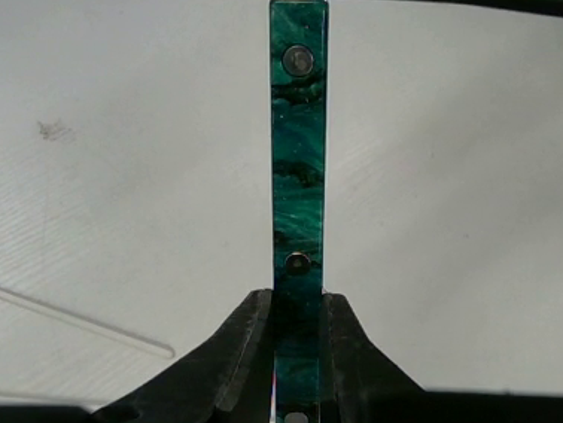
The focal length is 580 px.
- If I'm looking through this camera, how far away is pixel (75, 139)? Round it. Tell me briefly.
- Its depth is about 15 in.
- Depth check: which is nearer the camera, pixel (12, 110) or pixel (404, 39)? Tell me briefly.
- Closer: pixel (12, 110)
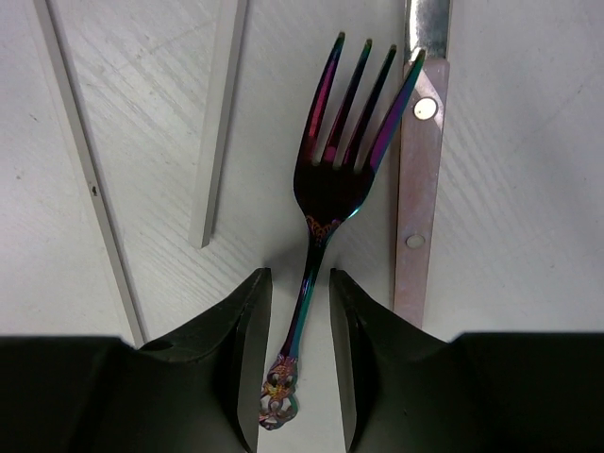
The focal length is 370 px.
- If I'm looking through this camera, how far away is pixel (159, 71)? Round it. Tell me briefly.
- Its depth is about 4 in.
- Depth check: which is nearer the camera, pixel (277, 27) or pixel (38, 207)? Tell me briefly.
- Closer: pixel (277, 27)
